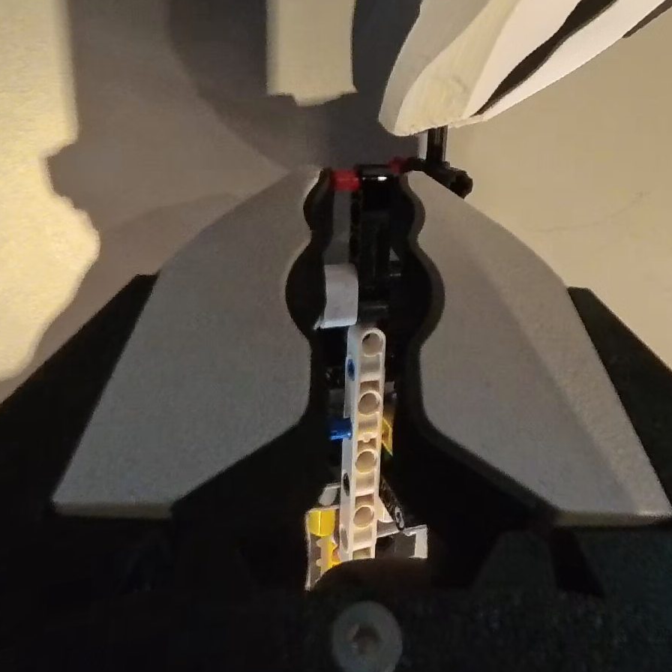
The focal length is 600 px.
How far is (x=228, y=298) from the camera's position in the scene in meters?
0.092

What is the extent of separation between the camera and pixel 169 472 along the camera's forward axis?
0.235 feet

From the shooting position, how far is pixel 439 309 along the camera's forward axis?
0.091 metres

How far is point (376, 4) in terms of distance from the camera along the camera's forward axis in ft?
0.501

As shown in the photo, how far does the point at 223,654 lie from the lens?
55 mm
